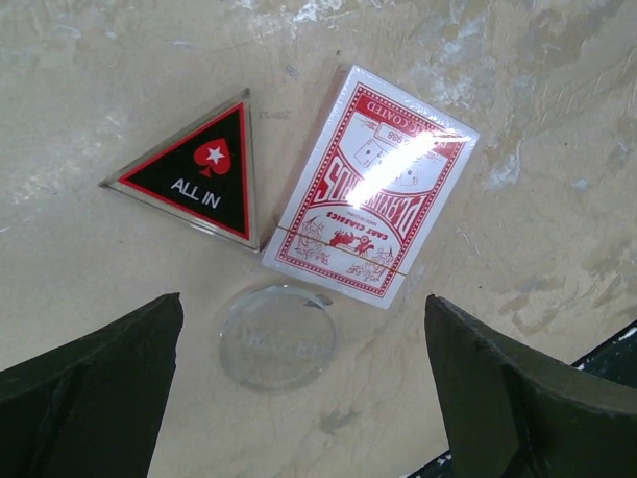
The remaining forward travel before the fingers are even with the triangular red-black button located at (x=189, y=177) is 5.8 centimetres.
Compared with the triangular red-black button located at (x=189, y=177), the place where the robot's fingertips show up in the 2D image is lower.
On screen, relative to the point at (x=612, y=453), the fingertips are higher.
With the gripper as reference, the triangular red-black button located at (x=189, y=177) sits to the left.
